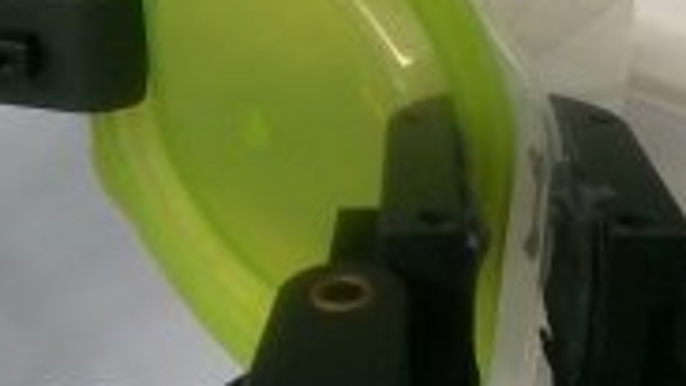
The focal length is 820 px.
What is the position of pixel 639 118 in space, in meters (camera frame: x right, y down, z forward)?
(0.084, -0.021, 0.224)

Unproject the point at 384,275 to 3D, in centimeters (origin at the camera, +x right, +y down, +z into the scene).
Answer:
(0.4, 0.7, 7.3)

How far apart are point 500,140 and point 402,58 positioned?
22 mm

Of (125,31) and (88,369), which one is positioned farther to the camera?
(88,369)

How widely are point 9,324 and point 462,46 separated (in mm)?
236

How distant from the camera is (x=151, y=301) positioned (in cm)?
26.5

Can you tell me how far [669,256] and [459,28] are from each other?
0.04 m

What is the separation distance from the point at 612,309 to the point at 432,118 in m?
0.03

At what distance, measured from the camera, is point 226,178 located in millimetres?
150

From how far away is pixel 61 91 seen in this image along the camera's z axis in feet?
0.48

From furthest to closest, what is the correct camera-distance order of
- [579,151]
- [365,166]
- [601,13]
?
[601,13]
[365,166]
[579,151]

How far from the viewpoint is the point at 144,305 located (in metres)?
0.27

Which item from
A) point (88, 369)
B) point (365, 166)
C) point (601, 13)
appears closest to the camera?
point (365, 166)

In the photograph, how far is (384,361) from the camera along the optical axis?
0.06 meters

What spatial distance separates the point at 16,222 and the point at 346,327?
0.878 feet

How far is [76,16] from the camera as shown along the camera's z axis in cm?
14.0

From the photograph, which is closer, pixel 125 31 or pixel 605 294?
pixel 605 294

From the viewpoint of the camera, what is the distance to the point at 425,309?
7.6cm

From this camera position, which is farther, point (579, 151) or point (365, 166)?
point (365, 166)

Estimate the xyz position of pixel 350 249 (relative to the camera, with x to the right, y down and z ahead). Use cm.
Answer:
(0.1, 0.6, 8.5)

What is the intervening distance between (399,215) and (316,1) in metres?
0.06

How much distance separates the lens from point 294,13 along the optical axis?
12.7 cm

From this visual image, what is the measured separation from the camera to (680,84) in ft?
0.69
